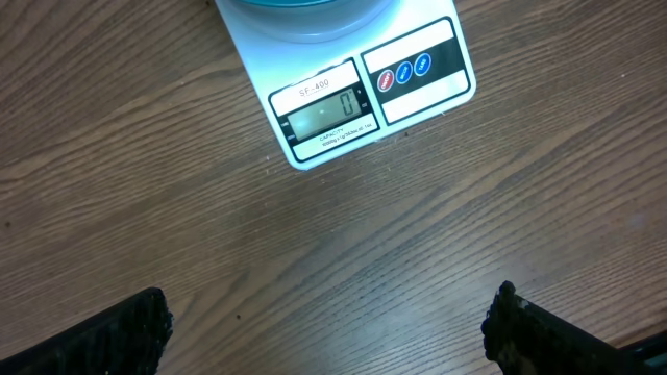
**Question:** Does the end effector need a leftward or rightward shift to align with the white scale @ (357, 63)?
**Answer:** Going by the photo, right.

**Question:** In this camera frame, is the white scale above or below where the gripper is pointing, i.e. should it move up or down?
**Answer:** Shift up, then it points at the white scale.

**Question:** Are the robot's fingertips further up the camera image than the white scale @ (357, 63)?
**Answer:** No.

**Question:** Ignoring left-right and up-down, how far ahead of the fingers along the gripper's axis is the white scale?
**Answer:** About 18.5 centimetres along the axis.

